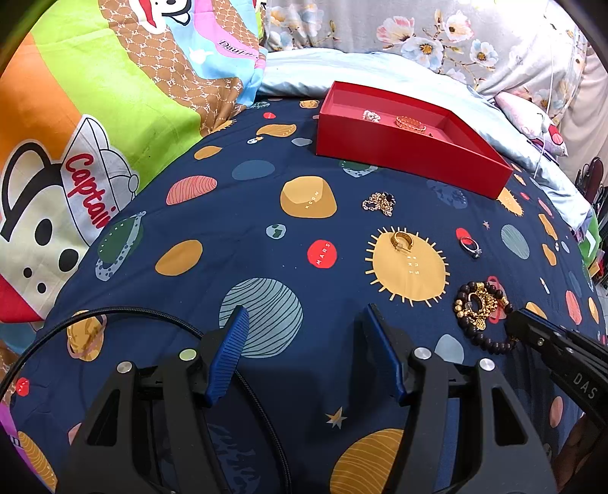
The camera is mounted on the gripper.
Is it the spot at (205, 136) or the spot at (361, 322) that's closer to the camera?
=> spot at (361, 322)
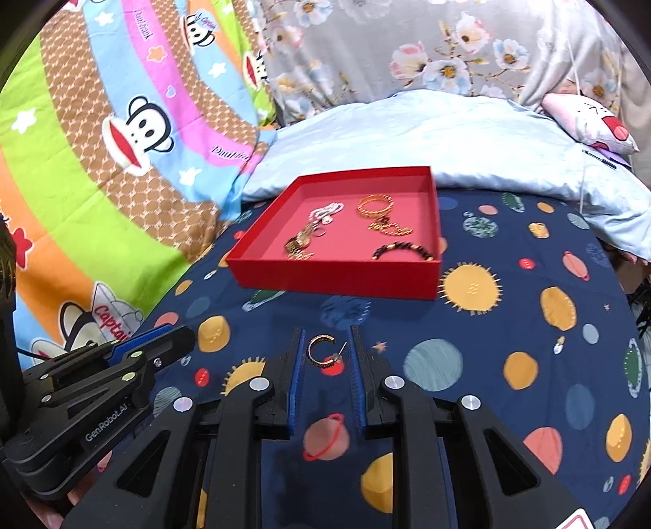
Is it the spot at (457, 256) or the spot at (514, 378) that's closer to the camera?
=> spot at (514, 378)
